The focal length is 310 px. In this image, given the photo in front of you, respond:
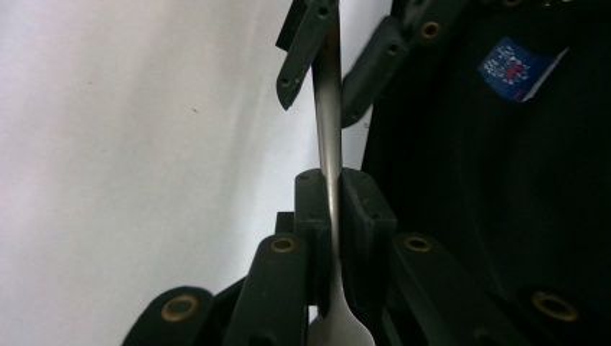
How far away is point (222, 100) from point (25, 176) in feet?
0.369

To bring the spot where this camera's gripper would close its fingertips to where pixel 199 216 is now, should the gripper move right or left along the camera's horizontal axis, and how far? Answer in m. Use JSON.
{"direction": "left", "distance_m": 0.069}

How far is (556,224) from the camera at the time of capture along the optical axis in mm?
196

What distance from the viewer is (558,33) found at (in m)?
0.238

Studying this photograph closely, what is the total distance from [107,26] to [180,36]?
0.138 ft

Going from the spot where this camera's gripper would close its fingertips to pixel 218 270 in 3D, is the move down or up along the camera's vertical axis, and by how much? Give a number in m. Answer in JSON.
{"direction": "down", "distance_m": 0.046}

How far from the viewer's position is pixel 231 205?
0.177 m

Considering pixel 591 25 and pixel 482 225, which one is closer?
pixel 482 225

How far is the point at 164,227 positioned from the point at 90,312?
5.6 centimetres

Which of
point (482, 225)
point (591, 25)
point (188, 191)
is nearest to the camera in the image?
point (188, 191)

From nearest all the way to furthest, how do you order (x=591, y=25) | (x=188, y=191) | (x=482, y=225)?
(x=188, y=191), (x=482, y=225), (x=591, y=25)

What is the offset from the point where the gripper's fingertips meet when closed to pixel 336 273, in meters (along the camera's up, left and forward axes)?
(-0.022, 0.000, -0.021)

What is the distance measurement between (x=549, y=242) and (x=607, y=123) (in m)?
0.087

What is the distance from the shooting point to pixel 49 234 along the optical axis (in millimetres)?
164

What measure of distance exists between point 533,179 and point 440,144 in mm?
63

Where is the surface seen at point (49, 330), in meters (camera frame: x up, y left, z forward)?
(-0.080, 0.130, 0.158)

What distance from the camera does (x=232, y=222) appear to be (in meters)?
0.176

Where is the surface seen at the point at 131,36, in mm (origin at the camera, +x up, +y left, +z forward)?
(81, 103, 183)

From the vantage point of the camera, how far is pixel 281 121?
0.187 meters

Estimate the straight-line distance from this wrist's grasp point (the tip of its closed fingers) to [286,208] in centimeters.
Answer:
7.1

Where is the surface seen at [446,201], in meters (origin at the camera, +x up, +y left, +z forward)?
(-0.018, -0.093, 0.206)

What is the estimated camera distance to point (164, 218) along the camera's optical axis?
172mm

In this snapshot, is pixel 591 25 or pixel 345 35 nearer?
pixel 345 35

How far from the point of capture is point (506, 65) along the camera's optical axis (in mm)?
246

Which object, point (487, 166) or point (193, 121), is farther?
point (487, 166)

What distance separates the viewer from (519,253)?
196 mm

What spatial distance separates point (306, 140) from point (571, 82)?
0.194 metres
